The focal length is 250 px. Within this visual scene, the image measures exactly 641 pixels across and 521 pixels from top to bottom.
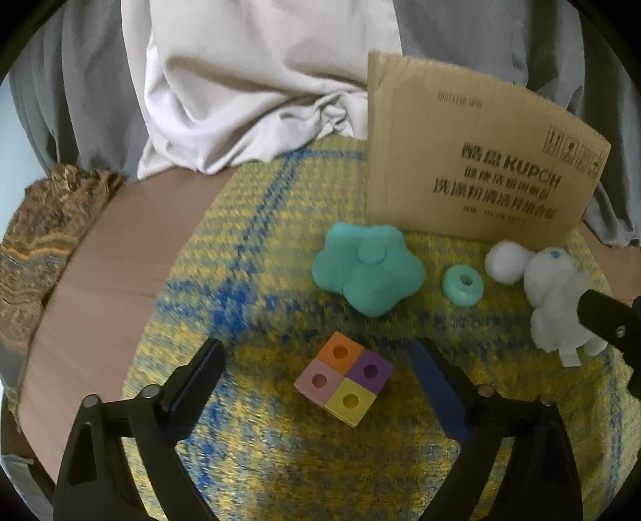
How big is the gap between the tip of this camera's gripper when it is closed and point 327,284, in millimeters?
45

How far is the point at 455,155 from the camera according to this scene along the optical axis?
0.143 metres

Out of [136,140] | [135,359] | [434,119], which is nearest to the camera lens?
[434,119]

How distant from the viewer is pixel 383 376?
4.64 inches

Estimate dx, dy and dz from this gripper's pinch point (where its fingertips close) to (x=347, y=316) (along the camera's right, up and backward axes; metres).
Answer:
(0.021, 0.005, -0.034)

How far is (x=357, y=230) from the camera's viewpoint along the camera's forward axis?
0.184 metres

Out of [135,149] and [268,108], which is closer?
[268,108]

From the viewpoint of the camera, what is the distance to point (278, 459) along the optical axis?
4.20 inches

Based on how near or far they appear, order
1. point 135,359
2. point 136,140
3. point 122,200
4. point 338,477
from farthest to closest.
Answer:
point 136,140, point 122,200, point 135,359, point 338,477

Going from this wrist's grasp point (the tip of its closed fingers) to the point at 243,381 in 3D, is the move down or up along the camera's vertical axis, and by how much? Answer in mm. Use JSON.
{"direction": "down", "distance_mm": 34}

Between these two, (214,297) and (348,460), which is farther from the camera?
(214,297)

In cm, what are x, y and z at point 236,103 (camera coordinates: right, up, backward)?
(-12.1, 25.5, -29.4)

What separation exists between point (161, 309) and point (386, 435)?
0.632ft

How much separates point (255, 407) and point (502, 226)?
0.245 m

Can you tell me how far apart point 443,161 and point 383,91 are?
66mm

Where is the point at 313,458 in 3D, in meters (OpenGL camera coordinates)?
(-0.002, -0.102, -0.107)

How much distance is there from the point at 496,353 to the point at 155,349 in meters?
0.252

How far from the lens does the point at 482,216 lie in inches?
6.93

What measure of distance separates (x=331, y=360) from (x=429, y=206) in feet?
0.476

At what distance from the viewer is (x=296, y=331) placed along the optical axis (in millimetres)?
160

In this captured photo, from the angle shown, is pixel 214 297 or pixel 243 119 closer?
pixel 214 297

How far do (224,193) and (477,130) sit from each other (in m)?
0.279

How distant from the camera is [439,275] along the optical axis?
0.179 meters

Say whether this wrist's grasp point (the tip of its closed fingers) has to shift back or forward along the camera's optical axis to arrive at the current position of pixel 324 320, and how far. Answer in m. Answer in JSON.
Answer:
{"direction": "forward", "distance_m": 0.034}

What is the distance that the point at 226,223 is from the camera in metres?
0.244

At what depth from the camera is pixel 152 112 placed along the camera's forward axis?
0.769 ft

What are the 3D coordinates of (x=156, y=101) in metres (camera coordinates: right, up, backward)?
(-0.227, 0.242, -0.230)
